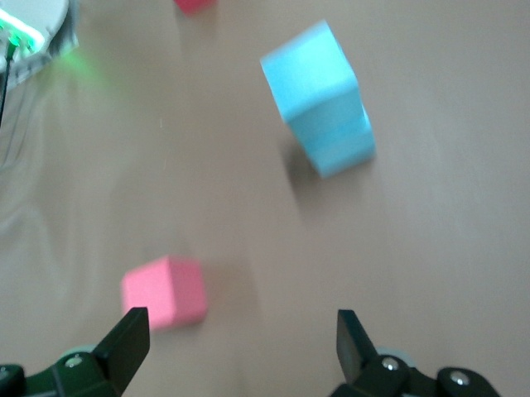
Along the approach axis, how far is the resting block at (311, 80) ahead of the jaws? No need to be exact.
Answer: Estimated 10cm.
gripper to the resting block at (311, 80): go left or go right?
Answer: From what I can see, right.
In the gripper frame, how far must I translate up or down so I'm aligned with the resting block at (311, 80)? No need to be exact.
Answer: It's 14cm up.
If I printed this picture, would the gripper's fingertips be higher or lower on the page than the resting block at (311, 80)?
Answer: In the picture, the gripper's fingertips appear lower than the resting block at (311, 80).
